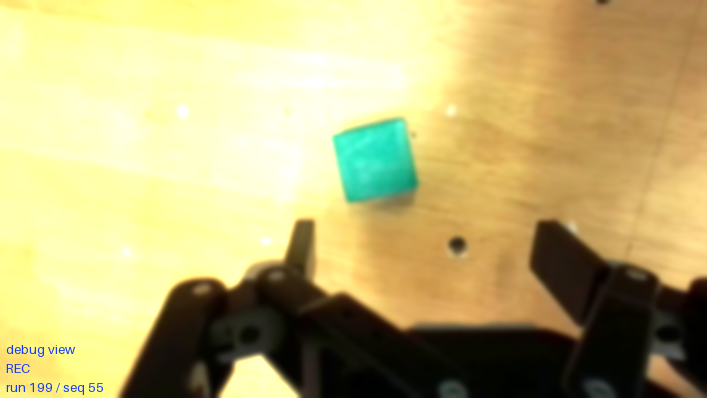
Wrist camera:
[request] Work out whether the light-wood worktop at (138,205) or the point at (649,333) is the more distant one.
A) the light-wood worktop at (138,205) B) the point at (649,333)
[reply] A)
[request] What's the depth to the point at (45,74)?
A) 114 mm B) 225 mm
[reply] B)
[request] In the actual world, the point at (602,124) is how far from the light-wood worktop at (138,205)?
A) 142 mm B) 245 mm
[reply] B)
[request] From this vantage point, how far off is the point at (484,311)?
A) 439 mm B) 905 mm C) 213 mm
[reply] C)
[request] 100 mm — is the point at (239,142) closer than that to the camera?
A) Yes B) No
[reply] B)
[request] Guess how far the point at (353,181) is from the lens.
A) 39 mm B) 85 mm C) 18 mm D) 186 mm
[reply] D)
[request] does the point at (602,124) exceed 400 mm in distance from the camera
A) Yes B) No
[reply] B)
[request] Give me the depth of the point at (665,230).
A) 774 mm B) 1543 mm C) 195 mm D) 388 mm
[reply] C)
